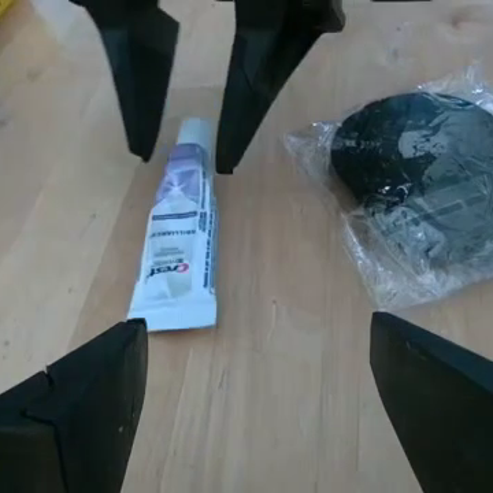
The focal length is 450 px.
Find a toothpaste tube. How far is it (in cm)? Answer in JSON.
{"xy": [175, 292], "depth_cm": 16.5}
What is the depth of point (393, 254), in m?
0.176
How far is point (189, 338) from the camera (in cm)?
16.8
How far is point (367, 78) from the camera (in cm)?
24.8
